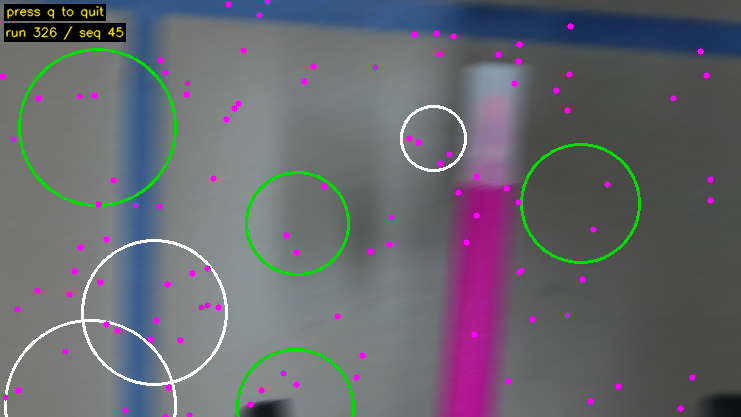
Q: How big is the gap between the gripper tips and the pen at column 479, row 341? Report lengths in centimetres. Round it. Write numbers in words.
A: Five centimetres.
